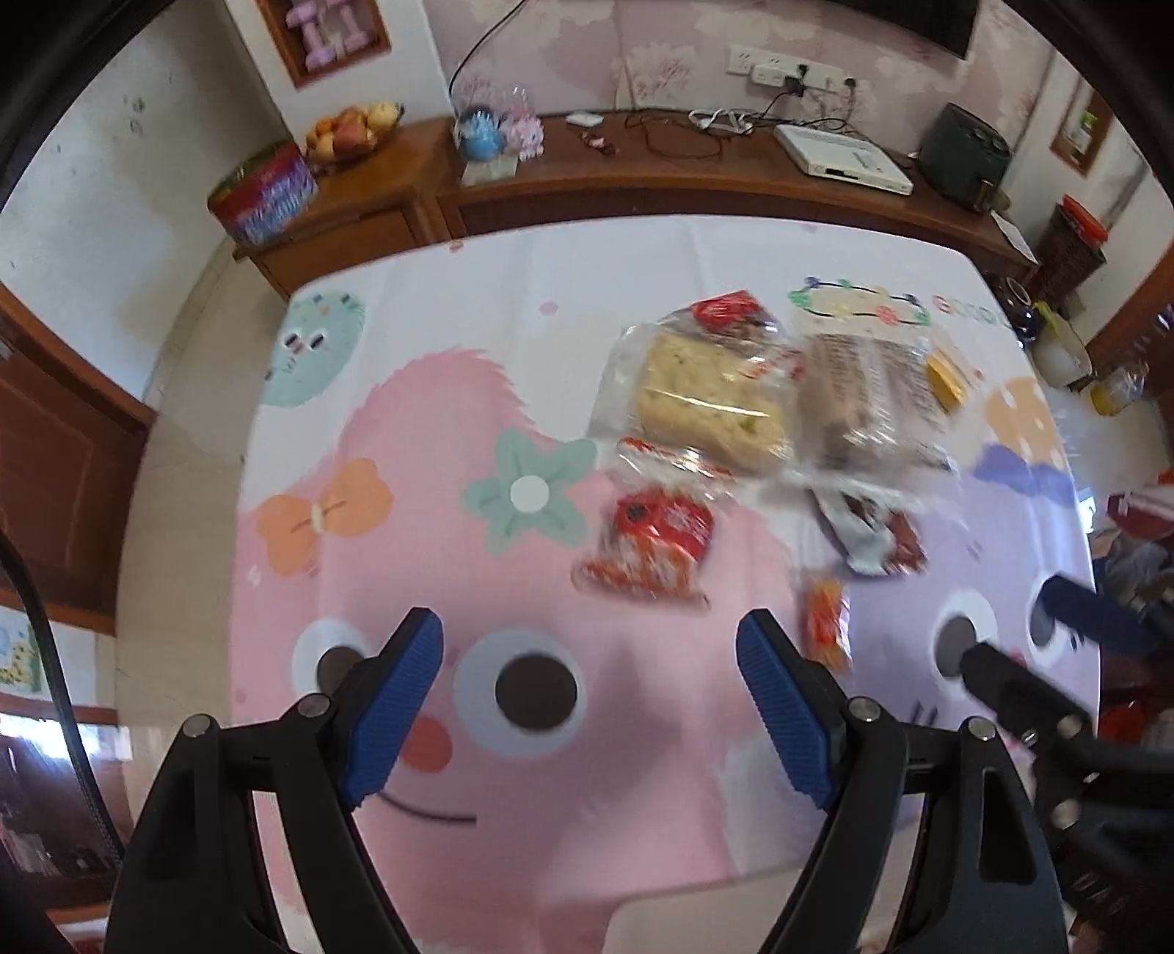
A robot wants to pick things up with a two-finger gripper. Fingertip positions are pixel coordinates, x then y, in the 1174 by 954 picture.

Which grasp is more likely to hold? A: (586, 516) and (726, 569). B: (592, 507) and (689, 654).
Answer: A

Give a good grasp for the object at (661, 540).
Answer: [[588, 525], [723, 562]]

